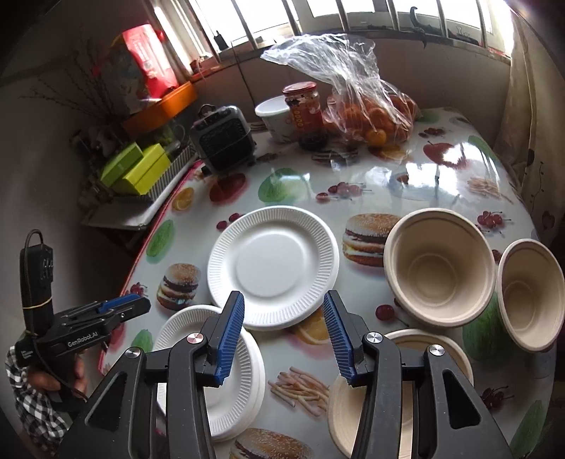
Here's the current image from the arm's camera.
the point at [143, 355] range from camera (mm) ... 61
distance to the point at [159, 84] minus distance to the point at [189, 287] (mm) ... 176
the point at [454, 165] distance to camera (mm) ... 280
far object the point at [155, 249] vs the point at [373, 216] ... point at [155, 249]
the point at [344, 134] distance from viewpoint (mm) ... 373
dist the point at [143, 355] to the point at [189, 287] (mm) ... 265
